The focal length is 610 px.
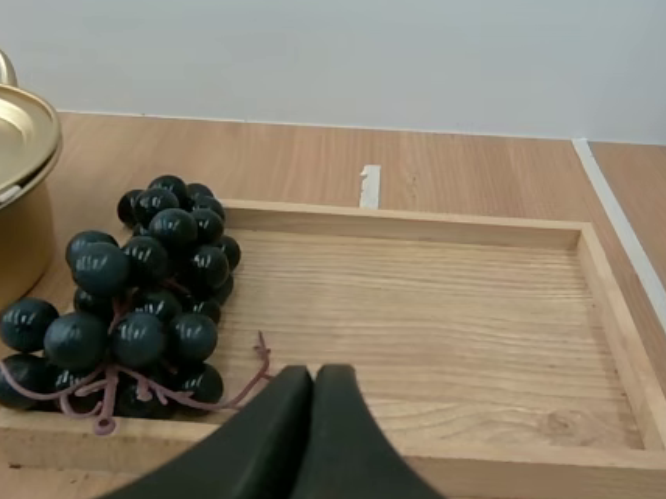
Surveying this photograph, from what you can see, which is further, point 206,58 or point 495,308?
point 206,58

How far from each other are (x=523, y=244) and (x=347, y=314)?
0.115 meters

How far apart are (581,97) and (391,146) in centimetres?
15.2

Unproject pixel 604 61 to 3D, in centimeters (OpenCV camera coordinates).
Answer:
(20.2, -14.1, 42.8)

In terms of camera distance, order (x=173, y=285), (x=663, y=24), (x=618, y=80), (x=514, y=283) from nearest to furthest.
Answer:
1. (x=173, y=285)
2. (x=514, y=283)
3. (x=663, y=24)
4. (x=618, y=80)

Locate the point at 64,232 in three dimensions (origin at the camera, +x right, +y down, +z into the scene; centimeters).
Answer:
(-15.8, -1.0, 37.0)

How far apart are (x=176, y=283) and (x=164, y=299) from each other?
0.021 m

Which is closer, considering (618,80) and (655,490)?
(655,490)

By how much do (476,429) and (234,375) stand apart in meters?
0.107

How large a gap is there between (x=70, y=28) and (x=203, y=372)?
0.331 meters

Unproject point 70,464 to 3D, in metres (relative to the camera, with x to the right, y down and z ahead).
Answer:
(-0.101, 0.083, 0.244)

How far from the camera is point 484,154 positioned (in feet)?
1.469

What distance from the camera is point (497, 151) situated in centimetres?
45.2

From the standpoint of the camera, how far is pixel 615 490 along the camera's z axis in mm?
223

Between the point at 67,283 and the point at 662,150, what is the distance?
432 mm

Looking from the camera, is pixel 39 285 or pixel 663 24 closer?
pixel 39 285

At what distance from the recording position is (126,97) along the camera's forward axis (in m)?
0.486

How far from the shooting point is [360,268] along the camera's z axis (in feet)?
1.082

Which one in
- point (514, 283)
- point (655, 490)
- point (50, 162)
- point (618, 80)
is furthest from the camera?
point (618, 80)

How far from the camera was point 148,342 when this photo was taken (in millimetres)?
230

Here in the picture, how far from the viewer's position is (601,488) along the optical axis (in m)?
0.223

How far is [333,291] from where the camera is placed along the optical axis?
0.315 meters

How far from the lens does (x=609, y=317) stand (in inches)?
11.23
